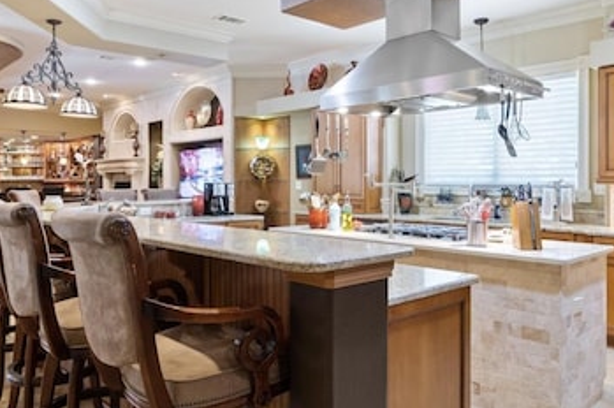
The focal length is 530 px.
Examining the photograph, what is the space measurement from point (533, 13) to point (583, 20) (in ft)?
1.35

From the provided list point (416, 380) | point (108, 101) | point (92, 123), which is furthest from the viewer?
point (92, 123)

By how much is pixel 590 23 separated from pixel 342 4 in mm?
2392

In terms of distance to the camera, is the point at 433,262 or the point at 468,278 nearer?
the point at 468,278

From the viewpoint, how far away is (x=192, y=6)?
465cm

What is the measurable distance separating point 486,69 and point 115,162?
7.76m

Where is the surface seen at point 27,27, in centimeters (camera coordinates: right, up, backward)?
(-276, 174, -506)

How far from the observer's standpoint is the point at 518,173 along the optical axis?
5.32 m

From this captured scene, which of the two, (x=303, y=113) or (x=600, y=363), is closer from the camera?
(x=600, y=363)

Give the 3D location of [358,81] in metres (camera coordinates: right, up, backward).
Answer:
(0.34, 0.83, -3.61)

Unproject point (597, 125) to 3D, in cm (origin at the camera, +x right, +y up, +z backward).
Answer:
(242, 66, -460)

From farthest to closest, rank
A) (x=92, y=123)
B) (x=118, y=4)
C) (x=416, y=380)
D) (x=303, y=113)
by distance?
(x=92, y=123)
(x=303, y=113)
(x=118, y=4)
(x=416, y=380)

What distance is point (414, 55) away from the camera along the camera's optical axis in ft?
11.0

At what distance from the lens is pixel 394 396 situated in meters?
1.87

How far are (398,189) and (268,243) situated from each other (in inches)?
166

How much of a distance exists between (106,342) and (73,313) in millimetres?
805

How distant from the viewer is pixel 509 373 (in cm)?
293

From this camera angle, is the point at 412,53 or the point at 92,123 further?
the point at 92,123

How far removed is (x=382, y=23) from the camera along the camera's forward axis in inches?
208

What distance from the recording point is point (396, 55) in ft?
11.3

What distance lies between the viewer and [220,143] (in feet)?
25.5

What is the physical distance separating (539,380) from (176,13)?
162 inches

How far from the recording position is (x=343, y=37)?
5836mm
